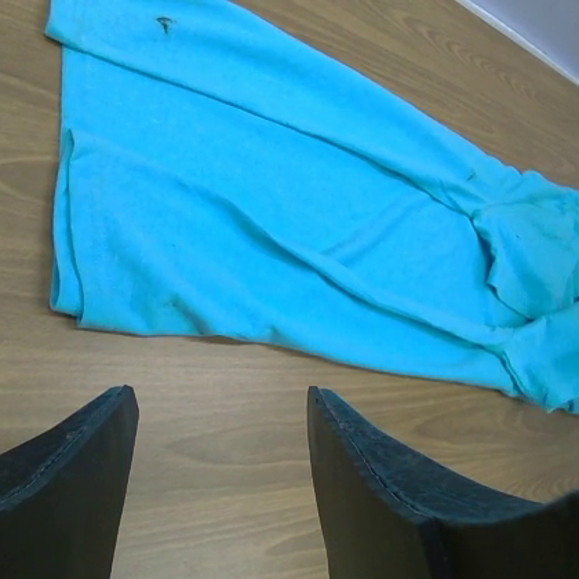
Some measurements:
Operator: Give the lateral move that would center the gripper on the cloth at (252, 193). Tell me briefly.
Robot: Roughly 14 millimetres right.
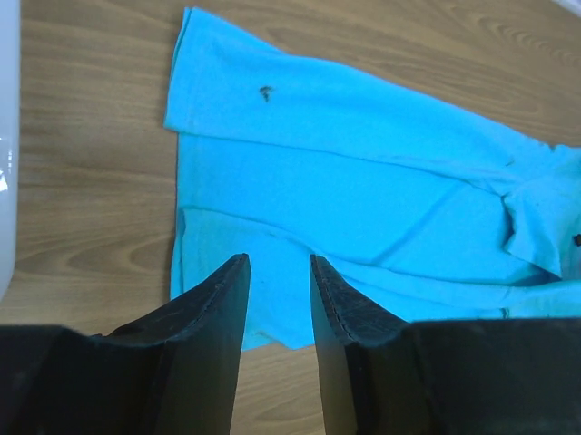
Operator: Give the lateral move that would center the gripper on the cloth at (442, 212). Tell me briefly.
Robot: Roughly 167 millimetres right.
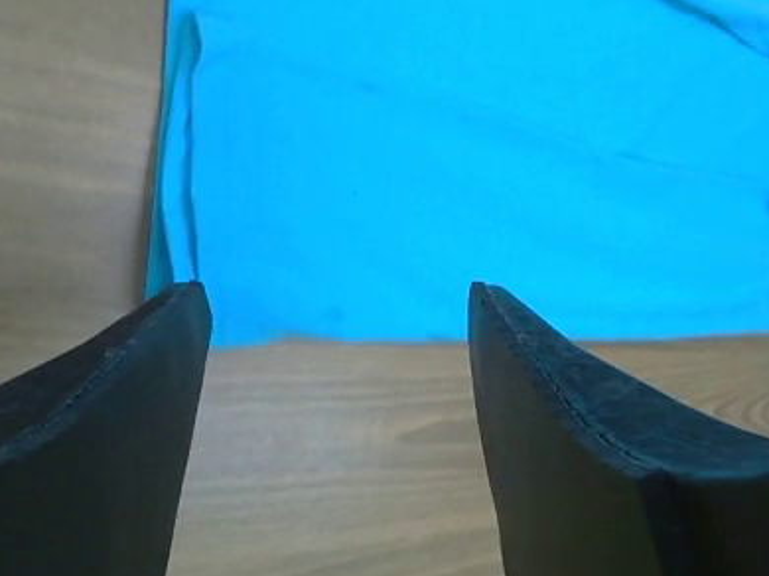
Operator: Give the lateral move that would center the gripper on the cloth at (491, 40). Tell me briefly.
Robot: Roughly 58 millimetres right.
